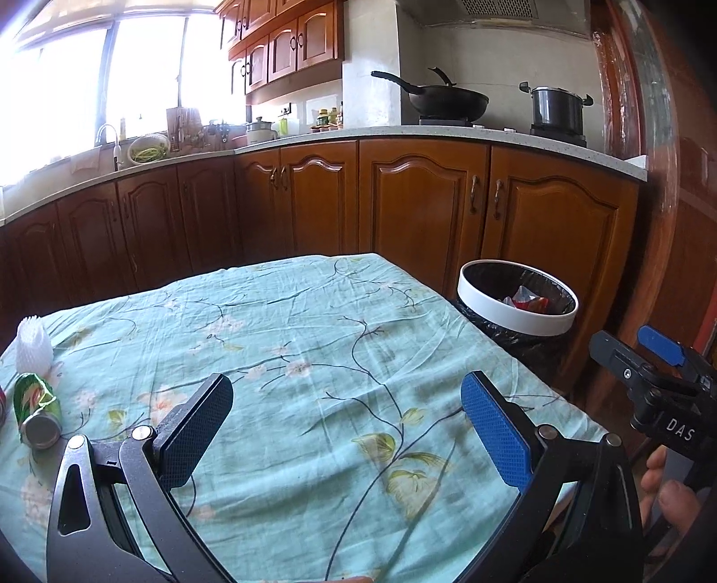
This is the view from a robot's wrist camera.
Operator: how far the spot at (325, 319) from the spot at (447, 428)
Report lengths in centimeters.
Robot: 19.7 cm
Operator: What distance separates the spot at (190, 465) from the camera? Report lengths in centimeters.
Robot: 6.8 cm
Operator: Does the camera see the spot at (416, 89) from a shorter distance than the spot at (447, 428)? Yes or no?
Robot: No
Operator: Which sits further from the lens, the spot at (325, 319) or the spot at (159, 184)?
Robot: The spot at (159, 184)
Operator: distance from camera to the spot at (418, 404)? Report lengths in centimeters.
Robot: 21.5 cm
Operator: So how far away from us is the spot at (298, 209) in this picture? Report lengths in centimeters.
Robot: 119.0 cm
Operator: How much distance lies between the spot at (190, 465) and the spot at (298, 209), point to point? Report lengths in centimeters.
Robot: 121.6 cm
